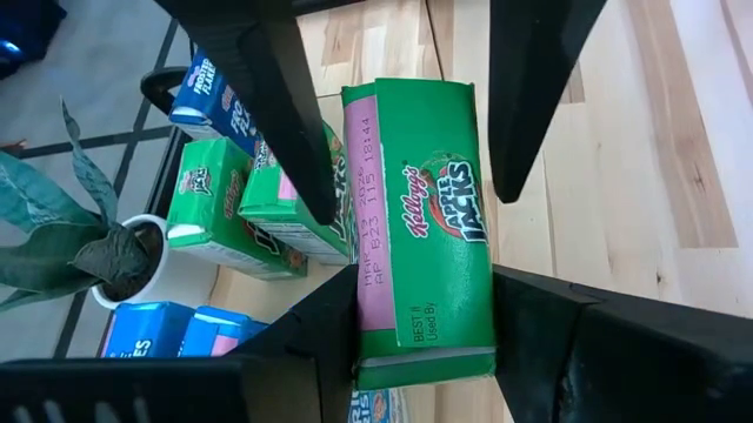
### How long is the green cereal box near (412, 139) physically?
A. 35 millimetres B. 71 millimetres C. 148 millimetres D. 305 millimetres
B. 71 millimetres

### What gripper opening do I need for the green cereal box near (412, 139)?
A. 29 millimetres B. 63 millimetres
A. 29 millimetres

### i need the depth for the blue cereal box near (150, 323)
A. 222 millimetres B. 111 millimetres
A. 222 millimetres

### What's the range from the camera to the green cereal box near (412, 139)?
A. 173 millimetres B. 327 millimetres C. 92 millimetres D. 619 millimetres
C. 92 millimetres

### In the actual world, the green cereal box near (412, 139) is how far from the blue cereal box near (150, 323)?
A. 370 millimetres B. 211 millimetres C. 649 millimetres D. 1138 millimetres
B. 211 millimetres

